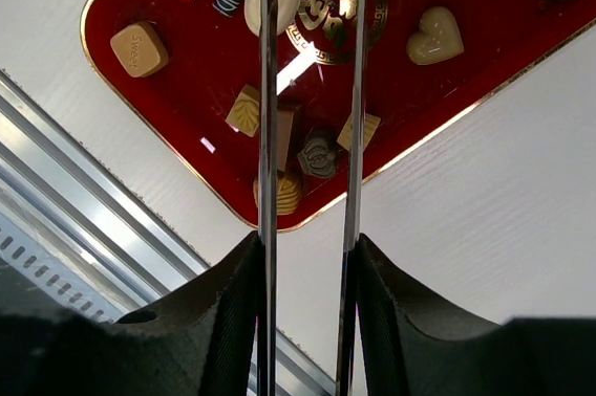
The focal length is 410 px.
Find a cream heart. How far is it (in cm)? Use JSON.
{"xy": [435, 43], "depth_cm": 20.4}
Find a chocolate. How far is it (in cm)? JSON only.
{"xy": [317, 158], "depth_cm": 23.3}
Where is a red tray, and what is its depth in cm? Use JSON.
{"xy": [510, 27], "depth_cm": 20.6}
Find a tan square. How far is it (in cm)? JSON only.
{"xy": [137, 46], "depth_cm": 22.2}
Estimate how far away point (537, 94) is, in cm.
22.2
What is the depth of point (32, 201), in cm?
29.2
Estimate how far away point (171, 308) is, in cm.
7.8
